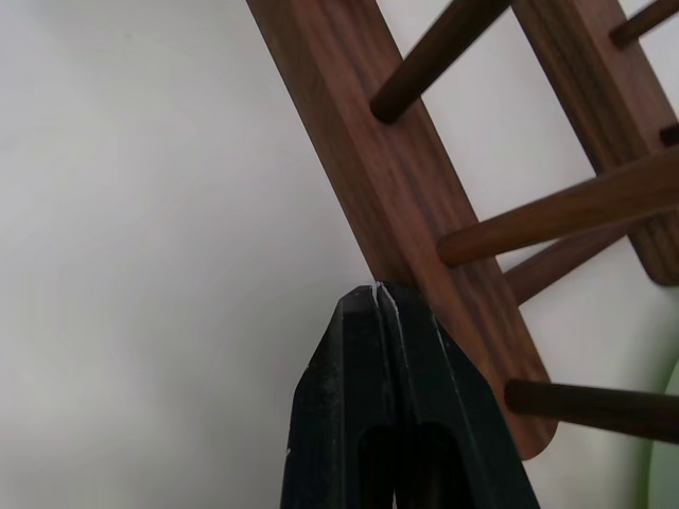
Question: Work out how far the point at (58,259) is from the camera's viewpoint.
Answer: 8.8 centimeters

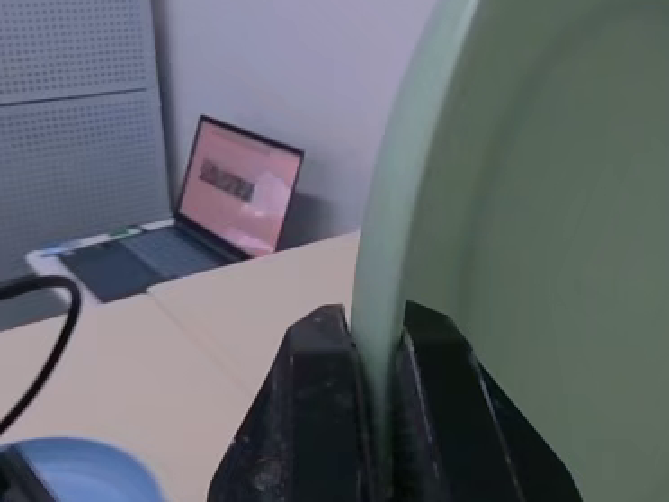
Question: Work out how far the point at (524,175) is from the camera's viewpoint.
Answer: 11.9 centimeters

